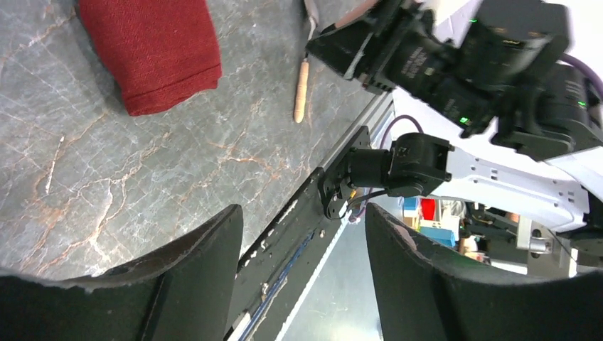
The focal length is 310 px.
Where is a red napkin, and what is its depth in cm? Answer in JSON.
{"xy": [151, 35], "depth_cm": 18.9}
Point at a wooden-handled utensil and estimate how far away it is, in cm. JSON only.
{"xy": [304, 77], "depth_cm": 38.1}
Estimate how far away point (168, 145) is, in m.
0.23
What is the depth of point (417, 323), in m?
0.08
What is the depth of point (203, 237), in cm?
9.8
